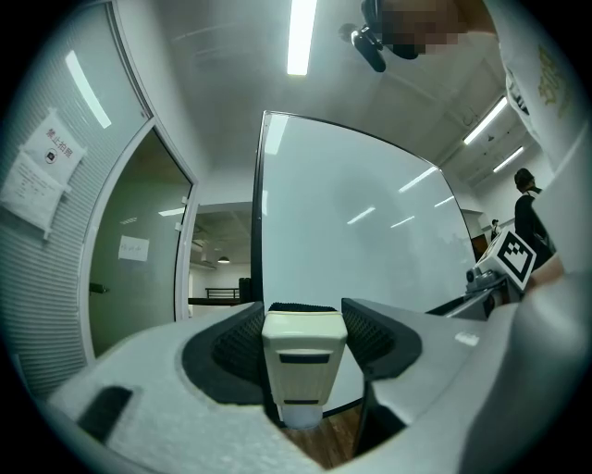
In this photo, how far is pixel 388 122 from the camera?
5.203 ft

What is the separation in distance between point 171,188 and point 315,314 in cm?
184.6

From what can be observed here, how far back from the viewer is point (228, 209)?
1778 mm

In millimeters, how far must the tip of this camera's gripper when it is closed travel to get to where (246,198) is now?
1852

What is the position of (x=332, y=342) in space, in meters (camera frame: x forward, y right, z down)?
(0.067, 0.019, 0.061)

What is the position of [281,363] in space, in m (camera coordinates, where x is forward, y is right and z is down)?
(0.067, -0.010, 0.077)

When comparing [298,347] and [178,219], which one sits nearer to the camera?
[298,347]

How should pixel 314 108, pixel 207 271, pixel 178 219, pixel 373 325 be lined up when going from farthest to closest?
pixel 207 271
pixel 314 108
pixel 178 219
pixel 373 325

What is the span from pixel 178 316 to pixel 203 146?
2.132m

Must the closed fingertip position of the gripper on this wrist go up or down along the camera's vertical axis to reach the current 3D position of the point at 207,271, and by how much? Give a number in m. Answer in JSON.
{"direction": "down", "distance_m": 0.929}

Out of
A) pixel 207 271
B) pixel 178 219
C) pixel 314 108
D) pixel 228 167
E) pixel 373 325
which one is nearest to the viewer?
pixel 373 325

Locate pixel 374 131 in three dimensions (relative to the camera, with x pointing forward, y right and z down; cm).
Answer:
(175.6, 120.5, -165.2)

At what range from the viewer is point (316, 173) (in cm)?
42.6

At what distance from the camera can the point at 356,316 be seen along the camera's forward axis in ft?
0.239

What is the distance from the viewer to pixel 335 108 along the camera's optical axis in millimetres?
1538

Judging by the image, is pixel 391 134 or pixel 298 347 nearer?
pixel 298 347

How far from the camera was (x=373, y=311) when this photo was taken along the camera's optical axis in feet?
0.213

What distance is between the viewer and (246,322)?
67 mm

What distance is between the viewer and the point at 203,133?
1.507 metres

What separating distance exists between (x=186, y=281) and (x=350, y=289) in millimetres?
1715

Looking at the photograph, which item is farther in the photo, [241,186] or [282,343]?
[241,186]

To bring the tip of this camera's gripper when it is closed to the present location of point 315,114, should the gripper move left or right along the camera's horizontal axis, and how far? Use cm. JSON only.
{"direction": "right", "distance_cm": 24.0}

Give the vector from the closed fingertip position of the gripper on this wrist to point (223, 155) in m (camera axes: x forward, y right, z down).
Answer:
(1.761, -1.187, -1.310)

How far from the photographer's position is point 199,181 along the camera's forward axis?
1.581 meters

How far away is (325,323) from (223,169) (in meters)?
2.331

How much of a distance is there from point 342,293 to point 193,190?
2015 mm

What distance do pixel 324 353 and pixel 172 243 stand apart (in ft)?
5.825
